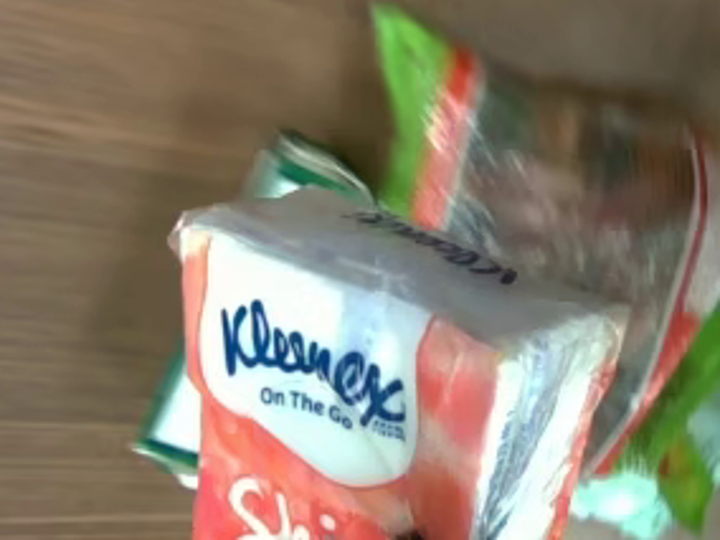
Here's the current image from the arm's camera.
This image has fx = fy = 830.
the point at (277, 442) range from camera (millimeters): 103
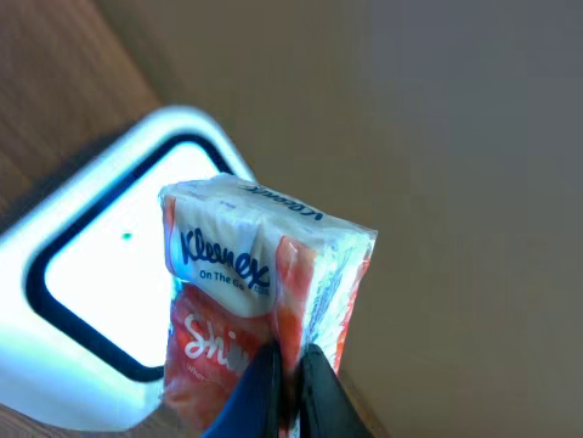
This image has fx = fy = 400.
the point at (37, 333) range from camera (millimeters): 130
